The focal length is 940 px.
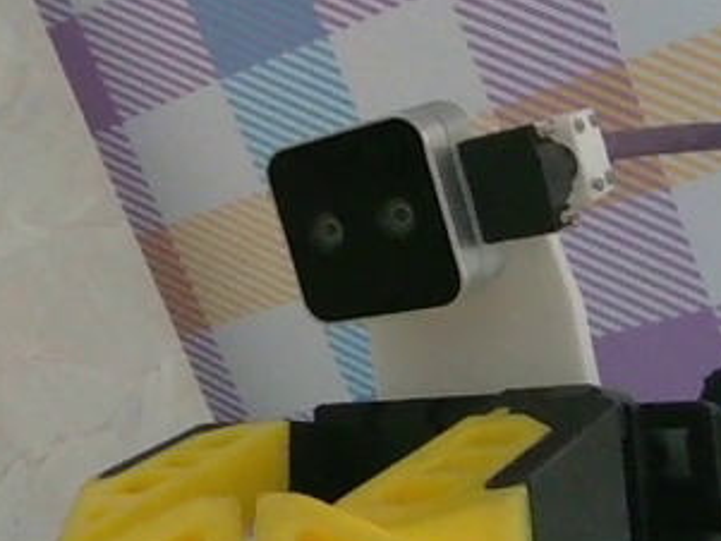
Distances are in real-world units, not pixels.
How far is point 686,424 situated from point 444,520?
0.08 metres

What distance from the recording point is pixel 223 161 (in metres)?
0.70

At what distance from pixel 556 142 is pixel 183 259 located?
56.9 cm

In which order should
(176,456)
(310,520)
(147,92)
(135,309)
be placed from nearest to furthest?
(310,520), (176,456), (135,309), (147,92)

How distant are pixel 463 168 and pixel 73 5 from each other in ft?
1.89

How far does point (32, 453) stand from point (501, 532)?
1.390 feet

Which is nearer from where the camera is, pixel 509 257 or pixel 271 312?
pixel 509 257

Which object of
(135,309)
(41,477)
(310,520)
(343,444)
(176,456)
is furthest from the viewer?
(135,309)

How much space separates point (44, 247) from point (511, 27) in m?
0.34

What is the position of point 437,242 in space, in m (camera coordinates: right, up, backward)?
(0.015, 0.006, -0.195)

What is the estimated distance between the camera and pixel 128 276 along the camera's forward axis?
630 millimetres

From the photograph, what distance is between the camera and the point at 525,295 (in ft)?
0.66

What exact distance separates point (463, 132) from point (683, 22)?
47.1 centimetres

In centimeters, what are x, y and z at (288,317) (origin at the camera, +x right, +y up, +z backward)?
(-5.7, -3.6, -73.5)

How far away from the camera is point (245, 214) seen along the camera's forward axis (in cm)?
71.4

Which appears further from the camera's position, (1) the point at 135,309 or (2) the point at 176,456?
(1) the point at 135,309

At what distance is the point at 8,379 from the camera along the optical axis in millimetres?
491

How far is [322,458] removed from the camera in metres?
0.20

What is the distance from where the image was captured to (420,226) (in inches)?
7.72

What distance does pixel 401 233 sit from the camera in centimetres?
19.9

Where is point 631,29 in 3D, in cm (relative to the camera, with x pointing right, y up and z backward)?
(17.3, 15.6, -62.0)

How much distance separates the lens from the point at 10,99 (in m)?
0.56

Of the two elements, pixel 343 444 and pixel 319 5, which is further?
pixel 319 5
